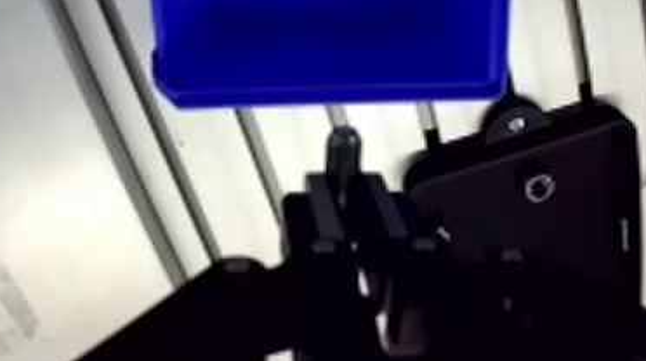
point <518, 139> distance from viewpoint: 14.9 inches
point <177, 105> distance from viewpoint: 11.8 inches
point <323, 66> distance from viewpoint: 12.5 inches
